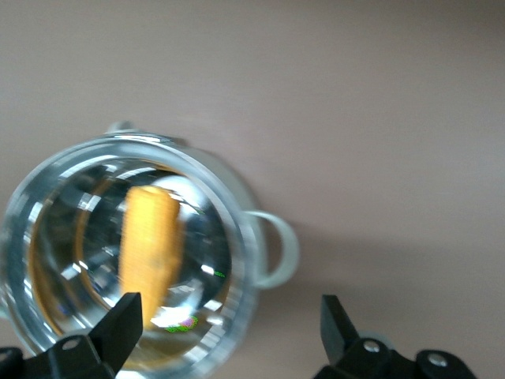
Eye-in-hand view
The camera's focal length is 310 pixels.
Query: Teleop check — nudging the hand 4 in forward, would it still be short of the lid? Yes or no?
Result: yes
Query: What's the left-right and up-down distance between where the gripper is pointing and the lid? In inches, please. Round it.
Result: 7 in to the left and 0 in up in the gripper frame.
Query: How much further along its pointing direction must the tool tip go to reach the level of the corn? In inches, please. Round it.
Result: The corn: 6 in.
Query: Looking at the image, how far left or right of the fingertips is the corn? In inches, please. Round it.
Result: It comes to 4 in to the left.
